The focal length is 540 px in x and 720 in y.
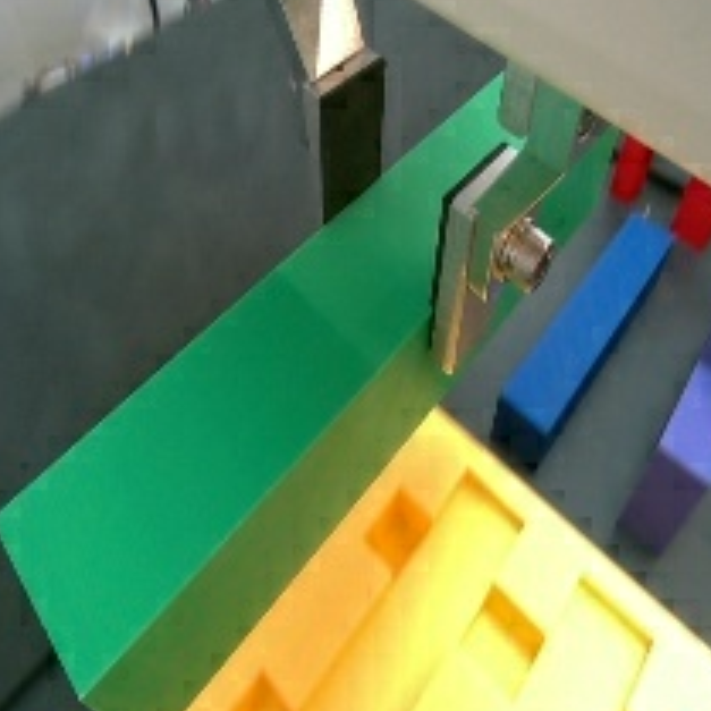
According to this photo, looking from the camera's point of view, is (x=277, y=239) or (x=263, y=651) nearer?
(x=263, y=651)

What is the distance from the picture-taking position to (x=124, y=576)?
98mm

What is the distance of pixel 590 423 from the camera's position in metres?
0.382

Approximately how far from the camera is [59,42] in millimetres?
755

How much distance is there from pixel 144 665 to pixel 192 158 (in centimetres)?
30.5

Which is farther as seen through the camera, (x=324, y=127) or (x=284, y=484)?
(x=324, y=127)

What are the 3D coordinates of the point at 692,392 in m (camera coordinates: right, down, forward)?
(0.200, 0.017, 0.310)

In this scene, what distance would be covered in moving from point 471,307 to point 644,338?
0.361 meters

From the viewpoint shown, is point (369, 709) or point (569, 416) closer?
point (369, 709)

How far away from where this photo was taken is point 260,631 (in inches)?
10.23

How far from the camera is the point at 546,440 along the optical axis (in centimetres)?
34.3

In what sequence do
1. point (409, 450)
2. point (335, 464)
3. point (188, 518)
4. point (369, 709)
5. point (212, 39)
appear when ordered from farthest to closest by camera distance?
1. point (212, 39)
2. point (409, 450)
3. point (369, 709)
4. point (335, 464)
5. point (188, 518)

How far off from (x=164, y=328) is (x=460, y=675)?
0.237m

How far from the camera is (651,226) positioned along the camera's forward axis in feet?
1.423

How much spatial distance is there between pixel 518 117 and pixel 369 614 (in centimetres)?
20.9

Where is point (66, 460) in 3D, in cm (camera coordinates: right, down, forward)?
(-6.0, 1.6, 11.0)

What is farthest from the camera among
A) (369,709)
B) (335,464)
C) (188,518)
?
(369,709)

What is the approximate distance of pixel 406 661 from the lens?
0.854ft

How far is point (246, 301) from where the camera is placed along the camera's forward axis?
0.432ft

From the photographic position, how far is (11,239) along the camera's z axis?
30.4 centimetres

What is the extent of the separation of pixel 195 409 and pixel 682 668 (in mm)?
251

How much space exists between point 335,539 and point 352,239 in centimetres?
17.1

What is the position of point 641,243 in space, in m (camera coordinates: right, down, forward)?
(0.229, -0.067, 0.423)
